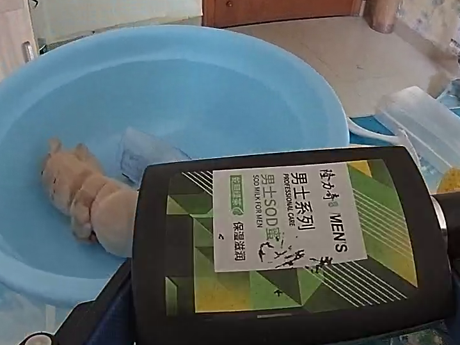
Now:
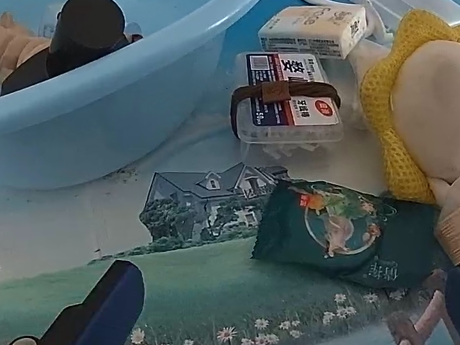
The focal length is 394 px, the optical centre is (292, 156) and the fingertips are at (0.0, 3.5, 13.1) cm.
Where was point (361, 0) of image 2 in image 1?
[398, 132]
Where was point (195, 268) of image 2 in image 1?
out of view
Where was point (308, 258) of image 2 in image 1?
out of view
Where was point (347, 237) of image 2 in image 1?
out of view
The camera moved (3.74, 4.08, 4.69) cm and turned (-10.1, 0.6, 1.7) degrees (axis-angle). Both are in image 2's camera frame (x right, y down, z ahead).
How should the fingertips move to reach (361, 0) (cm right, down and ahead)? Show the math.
Match in image 1: (398, 132)
Lens distortion: too large to triangulate
Estimated depth ≈ 30.6 cm
Right of the camera ≈ 5.7 cm
Down from the camera ≈ -12.9 cm
Offset = (right, down, depth) − fingertips = (5.7, -12.9, 30.6) − (0.0, 3.5, 13.1) = (5.7, -16.4, 17.5) cm
Between the fingers? no
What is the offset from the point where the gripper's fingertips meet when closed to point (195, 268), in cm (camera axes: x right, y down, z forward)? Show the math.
Match in image 1: out of view, so can't triangulate
Estimated depth ≈ 17.0 cm
Right of the camera ≈ -4.4 cm
Down from the camera ≈ 5.1 cm
Offset = (right, down, depth) − fingertips = (-4.4, 5.1, 17.0) − (0.0, 3.5, 13.1) = (-4.4, 1.6, 3.9) cm
Between the fingers? no
